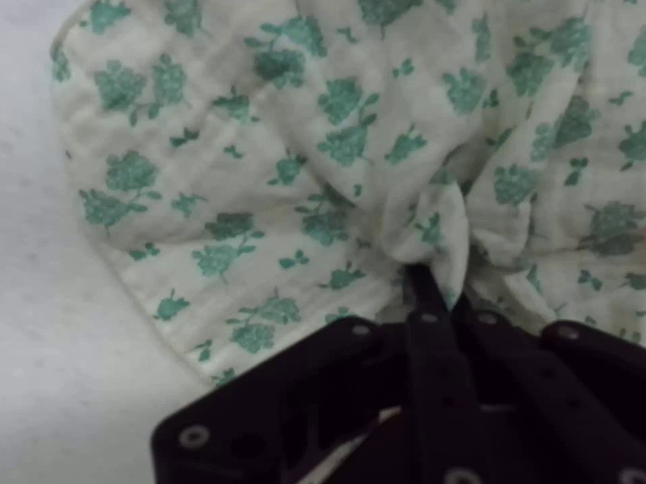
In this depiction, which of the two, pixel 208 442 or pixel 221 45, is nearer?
pixel 208 442

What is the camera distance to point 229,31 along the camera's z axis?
0.142 meters

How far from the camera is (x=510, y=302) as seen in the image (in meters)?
0.152

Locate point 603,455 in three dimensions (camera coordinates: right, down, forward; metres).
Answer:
(0.042, 0.032, 0.072)

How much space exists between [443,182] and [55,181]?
4.80 inches

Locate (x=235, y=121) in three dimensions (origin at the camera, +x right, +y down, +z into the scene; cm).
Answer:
(-2.6, -3.6, 15.0)

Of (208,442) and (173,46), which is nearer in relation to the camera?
(208,442)

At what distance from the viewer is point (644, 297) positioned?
156 millimetres

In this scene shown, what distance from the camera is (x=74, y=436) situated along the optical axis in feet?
0.619

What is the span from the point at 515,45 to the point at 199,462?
131 mm

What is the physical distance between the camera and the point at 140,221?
15.7 centimetres

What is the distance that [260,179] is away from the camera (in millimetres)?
153

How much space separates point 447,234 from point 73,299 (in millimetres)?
128

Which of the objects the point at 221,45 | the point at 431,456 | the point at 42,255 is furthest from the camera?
the point at 42,255

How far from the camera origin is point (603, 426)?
7.9cm

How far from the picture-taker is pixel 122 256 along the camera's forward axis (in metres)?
0.165

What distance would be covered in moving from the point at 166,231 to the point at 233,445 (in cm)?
9.0

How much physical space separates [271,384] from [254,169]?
0.241 ft

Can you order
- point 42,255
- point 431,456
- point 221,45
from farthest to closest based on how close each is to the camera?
point 42,255 → point 221,45 → point 431,456

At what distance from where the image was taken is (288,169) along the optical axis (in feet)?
0.500

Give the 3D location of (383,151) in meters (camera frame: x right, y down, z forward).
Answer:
(0.018, -0.027, 0.144)

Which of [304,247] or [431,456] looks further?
[304,247]

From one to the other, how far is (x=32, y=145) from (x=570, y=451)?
16.6 centimetres
